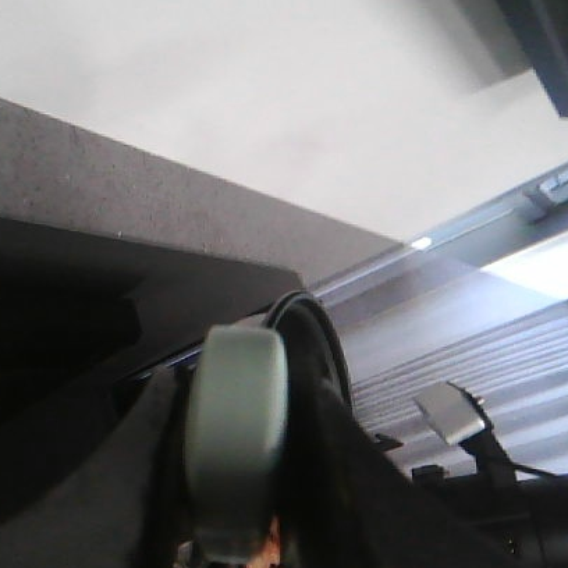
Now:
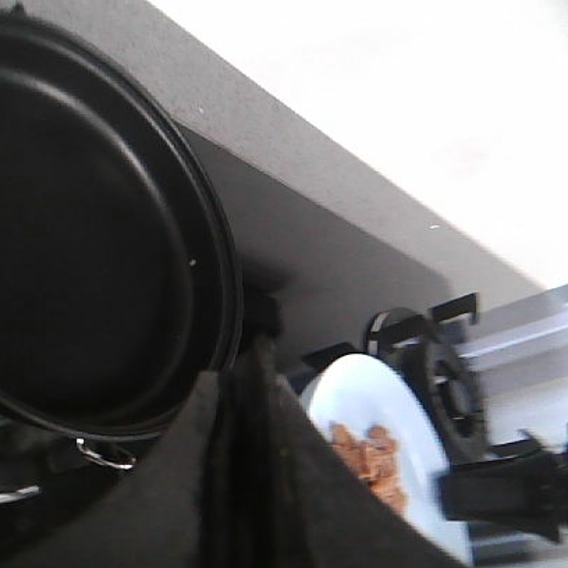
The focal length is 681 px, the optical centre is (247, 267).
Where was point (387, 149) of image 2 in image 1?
[215, 152]
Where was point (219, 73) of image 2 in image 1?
out of view
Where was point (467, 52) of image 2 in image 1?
[276, 54]
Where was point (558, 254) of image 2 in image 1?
[409, 212]
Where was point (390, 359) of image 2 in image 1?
hidden
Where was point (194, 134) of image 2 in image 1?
out of view
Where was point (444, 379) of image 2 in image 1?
hidden
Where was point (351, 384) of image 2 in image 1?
hidden
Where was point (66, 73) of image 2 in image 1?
out of view
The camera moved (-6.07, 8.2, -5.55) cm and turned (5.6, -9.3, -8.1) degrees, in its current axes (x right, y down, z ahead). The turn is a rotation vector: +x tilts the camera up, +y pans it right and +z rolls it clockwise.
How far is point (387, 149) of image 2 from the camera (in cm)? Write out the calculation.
In image 1: (215, 152)
Lens distortion: small
Corrected for the turn = (215, 152) rotated by (-5.6, 9.3, 8.1) degrees = (337, 223)
Disparity in y = 223 - 149 = 74 px
Pixels from centre = 223 - 267 = -44 px
Depth = (focal length * move down - pixels from centre * move ahead) / disparity = (681 * 8.2 - (-44) * (-5.55)) / 74 = (5584.2 - 244.2) / 74 = 5340 / 74 = 72.2 cm
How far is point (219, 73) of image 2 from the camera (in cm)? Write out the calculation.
In image 1: out of view, so can't triangulate
Estimated depth ≈ 55.7 cm
